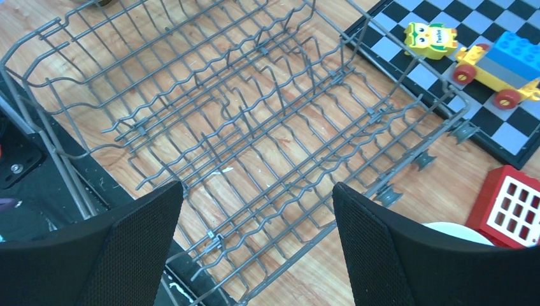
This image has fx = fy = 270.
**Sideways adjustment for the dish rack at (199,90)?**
4.1 in left

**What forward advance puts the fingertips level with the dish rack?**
10.9 in

